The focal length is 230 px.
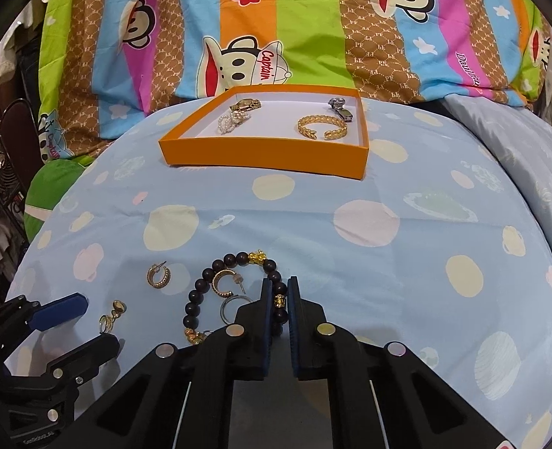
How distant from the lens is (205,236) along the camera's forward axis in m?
0.159

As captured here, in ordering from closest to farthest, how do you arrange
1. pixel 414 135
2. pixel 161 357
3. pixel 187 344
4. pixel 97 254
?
pixel 161 357 < pixel 187 344 < pixel 97 254 < pixel 414 135

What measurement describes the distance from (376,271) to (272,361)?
0.080 metres

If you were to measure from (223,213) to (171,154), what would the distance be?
10.7 centimetres

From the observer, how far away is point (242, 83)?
41.1 centimetres

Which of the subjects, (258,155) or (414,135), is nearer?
(258,155)

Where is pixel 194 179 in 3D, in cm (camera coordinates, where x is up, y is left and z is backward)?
(4.3, 7.9, -20.7)

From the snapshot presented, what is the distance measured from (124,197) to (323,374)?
0.246 meters

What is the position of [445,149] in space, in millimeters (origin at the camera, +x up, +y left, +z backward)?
(97, -214, -217)

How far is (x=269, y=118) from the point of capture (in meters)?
0.286

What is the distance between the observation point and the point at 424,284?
0.379 ft

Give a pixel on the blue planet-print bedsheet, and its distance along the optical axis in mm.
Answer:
(371, 248), 138 mm

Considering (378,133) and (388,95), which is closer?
(378,133)

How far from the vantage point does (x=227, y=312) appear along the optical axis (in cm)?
12.0

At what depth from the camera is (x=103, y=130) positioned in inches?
17.83

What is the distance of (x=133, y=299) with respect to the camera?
0.129 metres

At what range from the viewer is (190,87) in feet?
1.449

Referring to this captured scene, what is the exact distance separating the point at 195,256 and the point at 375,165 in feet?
0.577

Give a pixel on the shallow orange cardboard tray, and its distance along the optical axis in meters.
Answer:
(264, 160), 0.195 meters
